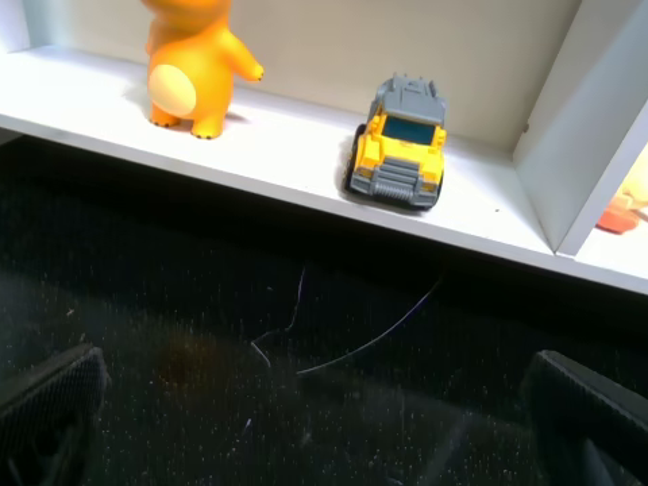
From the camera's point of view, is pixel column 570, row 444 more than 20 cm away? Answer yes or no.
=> no
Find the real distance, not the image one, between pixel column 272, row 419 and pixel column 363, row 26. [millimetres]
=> My estimate is 355 mm.
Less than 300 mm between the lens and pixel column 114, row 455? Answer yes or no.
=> yes
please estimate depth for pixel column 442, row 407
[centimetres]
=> Pixel column 442, row 407 sits about 28.8 cm away.
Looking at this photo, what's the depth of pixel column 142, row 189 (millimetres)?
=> It's roughly 435 mm from the lens.
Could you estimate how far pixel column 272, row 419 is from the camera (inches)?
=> I'd say 10.0 in.
